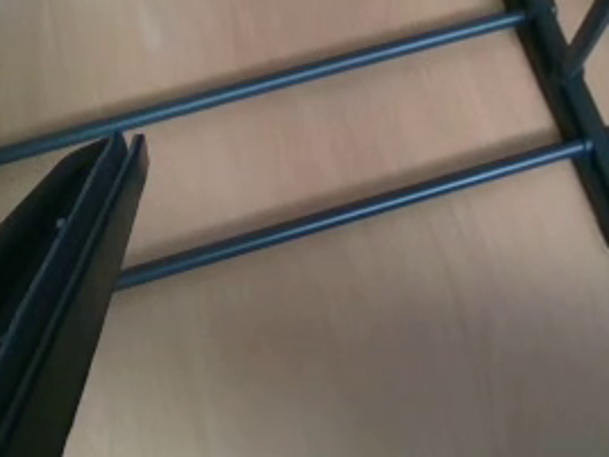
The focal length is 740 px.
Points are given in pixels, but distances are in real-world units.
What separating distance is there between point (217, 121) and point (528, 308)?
0.383 meters

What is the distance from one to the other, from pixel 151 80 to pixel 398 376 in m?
0.417

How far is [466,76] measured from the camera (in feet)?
2.664

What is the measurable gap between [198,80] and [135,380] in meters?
0.326

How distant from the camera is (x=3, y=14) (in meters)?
0.863

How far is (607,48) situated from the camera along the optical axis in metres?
0.812

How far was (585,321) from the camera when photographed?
0.725 metres

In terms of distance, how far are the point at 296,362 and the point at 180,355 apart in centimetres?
11.3

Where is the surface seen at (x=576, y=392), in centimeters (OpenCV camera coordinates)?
(26.3, 15.7, 70.6)

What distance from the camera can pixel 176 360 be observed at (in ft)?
2.430

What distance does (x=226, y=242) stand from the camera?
0.757 m

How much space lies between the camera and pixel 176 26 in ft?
2.783

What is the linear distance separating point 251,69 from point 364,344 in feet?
1.078

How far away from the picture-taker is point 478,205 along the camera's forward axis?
0.768 m

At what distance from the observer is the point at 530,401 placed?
706mm

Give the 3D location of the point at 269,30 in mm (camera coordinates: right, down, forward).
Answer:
(-39, -228, 840)

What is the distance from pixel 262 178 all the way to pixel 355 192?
3.92 inches

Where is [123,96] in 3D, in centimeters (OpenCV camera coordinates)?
(-19.7, -14.7, 82.4)
